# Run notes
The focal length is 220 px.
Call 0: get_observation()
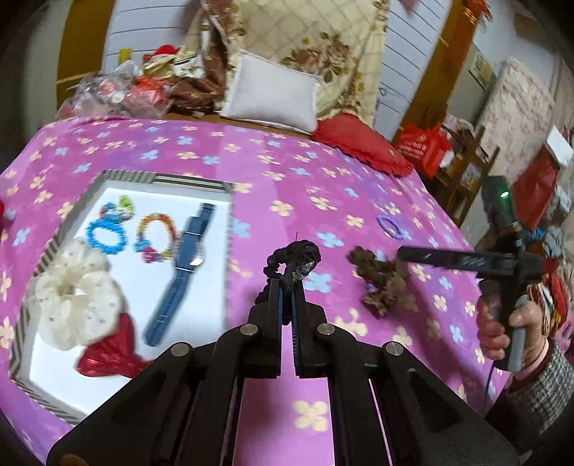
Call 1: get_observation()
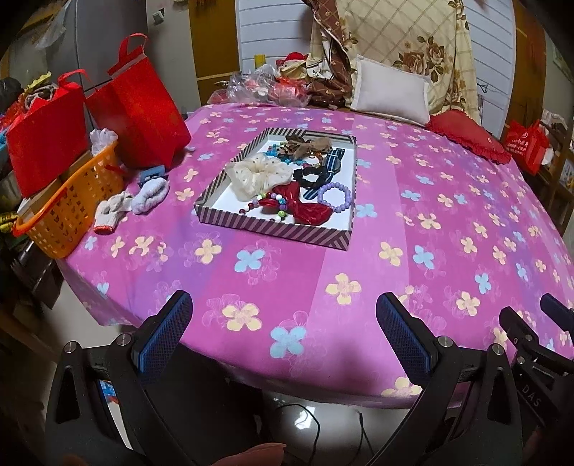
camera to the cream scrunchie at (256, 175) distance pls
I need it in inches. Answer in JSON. {"value_in": 14.1}
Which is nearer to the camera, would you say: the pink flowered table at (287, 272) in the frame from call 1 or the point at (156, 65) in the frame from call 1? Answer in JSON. {"value": "pink flowered table at (287, 272) in the frame from call 1"}
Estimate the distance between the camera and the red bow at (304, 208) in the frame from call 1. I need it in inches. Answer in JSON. {"value_in": 12.6}
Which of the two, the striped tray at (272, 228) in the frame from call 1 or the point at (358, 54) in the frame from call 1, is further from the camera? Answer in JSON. {"value": "point at (358, 54) in the frame from call 1"}
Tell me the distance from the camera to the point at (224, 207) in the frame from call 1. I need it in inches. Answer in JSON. {"value_in": 14.0}
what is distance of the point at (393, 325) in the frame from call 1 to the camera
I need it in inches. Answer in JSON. {"value_in": 3.5}
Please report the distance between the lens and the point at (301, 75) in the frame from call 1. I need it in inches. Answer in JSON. {"value_in": 36.6}
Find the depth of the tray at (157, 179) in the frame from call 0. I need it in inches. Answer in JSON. {"value_in": 11.4}
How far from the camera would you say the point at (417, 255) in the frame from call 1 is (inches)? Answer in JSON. {"value_in": 10.7}
